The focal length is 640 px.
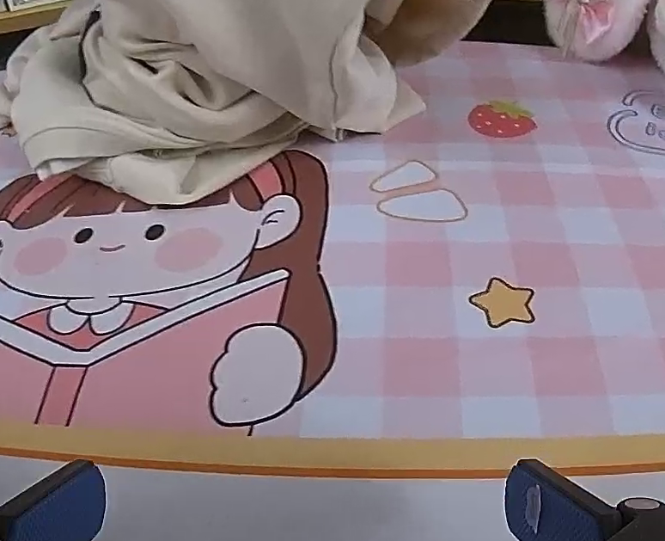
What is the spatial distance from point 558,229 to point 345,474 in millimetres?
141

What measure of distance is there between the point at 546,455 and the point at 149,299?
16.1cm

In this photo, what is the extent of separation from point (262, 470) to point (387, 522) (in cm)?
4.3

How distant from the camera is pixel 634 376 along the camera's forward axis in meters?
0.208

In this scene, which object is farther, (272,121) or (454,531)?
(272,121)

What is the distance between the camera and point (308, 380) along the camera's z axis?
219 millimetres

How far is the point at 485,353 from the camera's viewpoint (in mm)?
221

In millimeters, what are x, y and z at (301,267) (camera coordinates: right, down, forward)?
(-12, -1, 257)

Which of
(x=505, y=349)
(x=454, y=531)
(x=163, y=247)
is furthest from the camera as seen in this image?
(x=163, y=247)

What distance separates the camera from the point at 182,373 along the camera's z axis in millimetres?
225

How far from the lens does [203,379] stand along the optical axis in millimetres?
222

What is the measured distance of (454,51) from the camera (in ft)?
1.227

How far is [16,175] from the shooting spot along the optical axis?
1.073 feet

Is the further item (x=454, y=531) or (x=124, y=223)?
(x=124, y=223)

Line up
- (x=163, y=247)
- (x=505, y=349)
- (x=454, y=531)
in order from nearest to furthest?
(x=454, y=531)
(x=505, y=349)
(x=163, y=247)

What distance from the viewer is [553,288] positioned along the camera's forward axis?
240 millimetres

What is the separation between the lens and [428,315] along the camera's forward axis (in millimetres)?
235

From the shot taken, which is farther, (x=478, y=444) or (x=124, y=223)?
(x=124, y=223)

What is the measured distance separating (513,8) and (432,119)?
0.138 meters

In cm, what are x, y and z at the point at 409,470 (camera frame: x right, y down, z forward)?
(2.4, 6.1, 19.2)

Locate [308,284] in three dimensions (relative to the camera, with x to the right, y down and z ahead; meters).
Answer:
(-0.009, 0.005, 0.251)

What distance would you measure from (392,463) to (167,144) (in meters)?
0.186

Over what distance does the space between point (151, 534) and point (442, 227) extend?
165 millimetres
